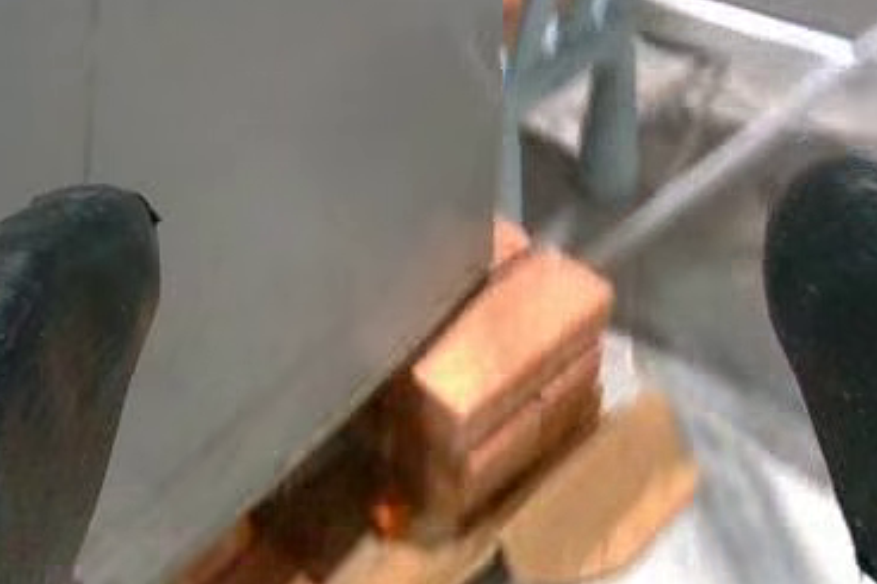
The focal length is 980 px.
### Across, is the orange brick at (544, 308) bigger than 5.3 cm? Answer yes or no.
yes

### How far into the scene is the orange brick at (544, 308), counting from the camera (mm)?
877 mm

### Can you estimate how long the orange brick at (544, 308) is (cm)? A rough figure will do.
22 cm

